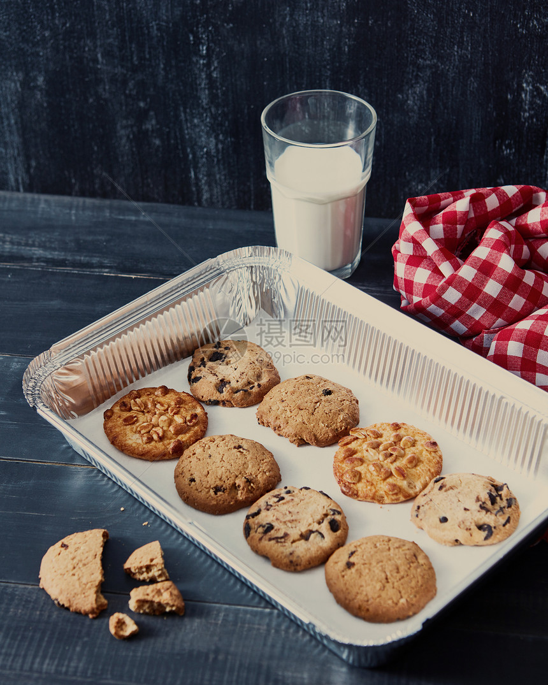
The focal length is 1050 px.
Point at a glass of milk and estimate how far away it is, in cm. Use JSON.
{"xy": [320, 174], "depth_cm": 73.7}
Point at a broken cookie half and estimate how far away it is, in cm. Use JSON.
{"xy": [76, 572], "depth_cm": 57.4}
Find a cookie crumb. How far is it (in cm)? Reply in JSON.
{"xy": [157, 599], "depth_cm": 55.9}
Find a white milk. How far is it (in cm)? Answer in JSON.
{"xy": [319, 203], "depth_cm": 74.4}
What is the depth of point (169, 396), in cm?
68.8
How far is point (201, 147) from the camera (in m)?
0.87
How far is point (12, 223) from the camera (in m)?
0.87
